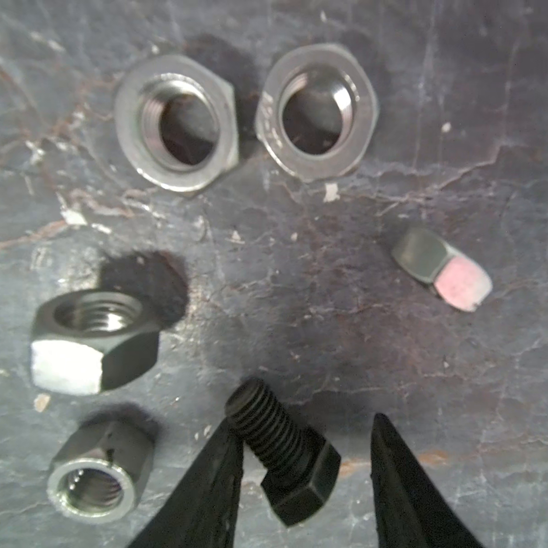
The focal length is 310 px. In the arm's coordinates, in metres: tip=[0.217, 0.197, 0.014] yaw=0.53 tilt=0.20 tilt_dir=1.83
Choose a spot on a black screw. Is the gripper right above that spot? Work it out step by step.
Black screw: pixel (288, 455)
Spot straight below the gripper: (303, 433)
Offset right in the picture ≈ -0.005 m
Offset up in the picture ≈ 0.005 m, ignoring height (the point only appears below the landing spot because of the viewpoint)
Picture right, in the arm's axes = (cos(yaw), sin(yaw)) = (cos(0.53), sin(0.53)) = (0.863, 0.506)
Picture up, in the arm's axes = (-sin(yaw), cos(yaw)) = (-0.506, 0.863)
Move = offset right * picture right + offset up * picture up = -0.005 * (0.863, 0.506) + 0.005 * (-0.506, 0.863) = (-0.007, 0.002) m
Goal = tip + move = (0.217, 0.197) + (-0.007, 0.002) = (0.210, 0.199) m
Length of the move = sqrt((-0.007)^2 + 0.002^2) = 0.007 m
Lined up (within 0.02 m)? 0.007 < 0.02, so yes
